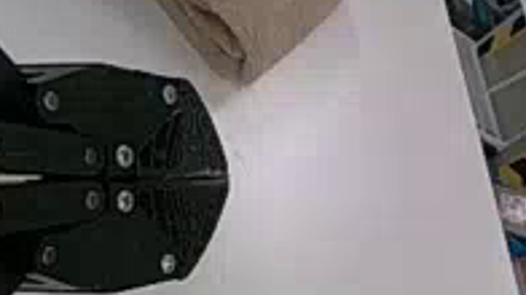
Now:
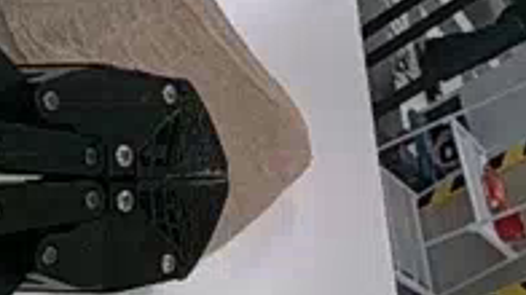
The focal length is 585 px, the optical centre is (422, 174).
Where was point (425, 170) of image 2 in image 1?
[482, 16]
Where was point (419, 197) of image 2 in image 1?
[479, 44]
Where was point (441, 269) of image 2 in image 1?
[507, 115]
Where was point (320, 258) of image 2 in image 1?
[389, 76]
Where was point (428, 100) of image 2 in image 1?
out of view
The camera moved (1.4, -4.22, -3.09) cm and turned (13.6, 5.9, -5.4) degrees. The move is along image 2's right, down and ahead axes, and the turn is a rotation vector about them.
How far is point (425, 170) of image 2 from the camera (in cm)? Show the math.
Match in image 1: (482, 16)
Lens distortion: small
Corrected for the turn = (482, 16) rotated by (-13.6, -5.9, 5.4) degrees = (428, 162)
Disparity in y = 162 - 170 = -8 px, too small to triangulate
Estimated depth ≈ 287.5 cm
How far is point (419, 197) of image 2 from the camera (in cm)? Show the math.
Match in image 1: (479, 44)
Lens distortion: small
Corrected for the turn = (479, 44) rotated by (-13.6, -5.9, 5.4) degrees = (423, 188)
Disparity in y = 188 - 197 = -9 px, too small to triangulate
Estimated depth ≈ 276.5 cm
